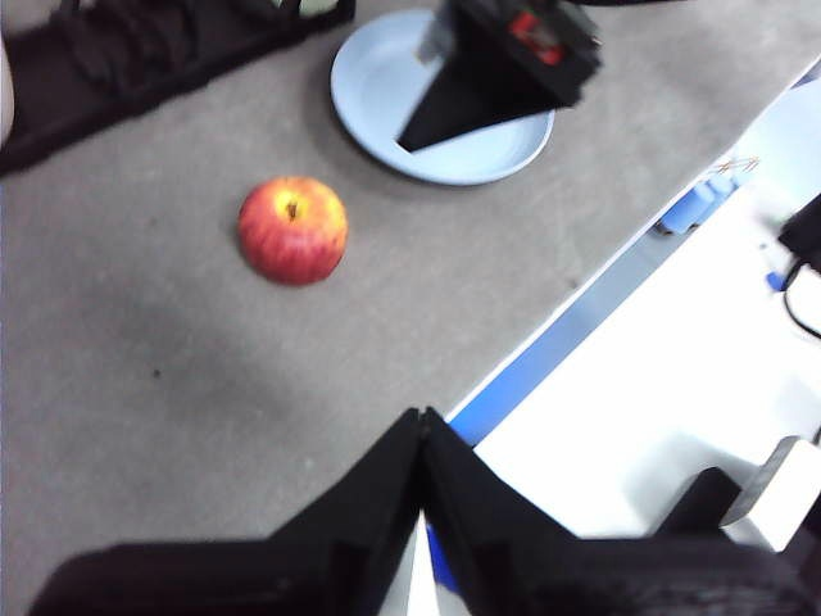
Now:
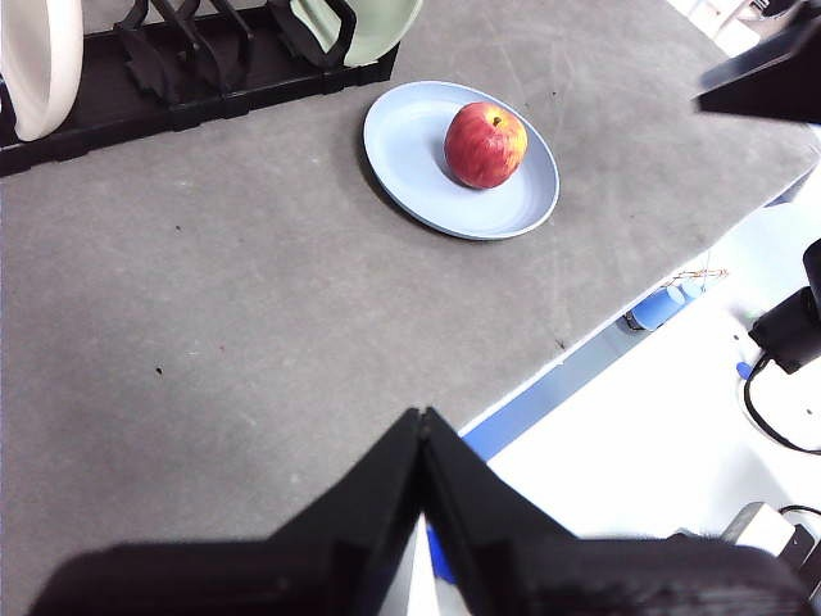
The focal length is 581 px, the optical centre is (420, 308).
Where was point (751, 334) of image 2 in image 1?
[781, 239]
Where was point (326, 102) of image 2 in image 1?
[289, 57]
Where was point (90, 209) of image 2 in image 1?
[61, 217]
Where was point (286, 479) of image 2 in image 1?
[301, 465]
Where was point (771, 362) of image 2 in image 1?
[805, 267]
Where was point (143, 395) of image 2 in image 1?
[144, 402]
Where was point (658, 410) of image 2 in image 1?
[683, 337]
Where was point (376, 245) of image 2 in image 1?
[363, 207]
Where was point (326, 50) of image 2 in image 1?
[278, 4]
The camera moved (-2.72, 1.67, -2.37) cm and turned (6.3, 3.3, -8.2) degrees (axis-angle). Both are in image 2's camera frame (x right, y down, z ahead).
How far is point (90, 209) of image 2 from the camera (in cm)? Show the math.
In image 1: (61, 217)
Lens distortion: small
Corrected for the turn = (61, 217) rotated by (-6.3, -3.3, 8.2) degrees = (32, 226)
Parallax in x = 32 - 90 = -58 px
Pixels from centre = 32 - 420 = -388 px
Depth = (focal length * move right - pixels from centre * move ahead) / parallax = (581 * (-2.72) - (-388) * (-2.37)) / (-58) = (-1580.32 - 919.56) / (-58) = -2499.88 / (-58) = 43.1 cm
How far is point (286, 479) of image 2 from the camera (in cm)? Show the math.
In image 1: (301, 465)
Lens distortion: small
Corrected for the turn = (301, 465) rotated by (-6.3, -3.3, 8.2) degrees = (234, 516)
Parallax in x = 234 - 286 = -52 px
Pixels from centre = 234 - 420 = -186 px
Depth = (focal length * move right - pixels from centre * move ahead) / parallax = (581 * (-2.72) - (-186) * (-2.37)) / (-52) = (-1580.32 - 440.82) / (-52) = -2021.14 / (-52) = 38.9 cm
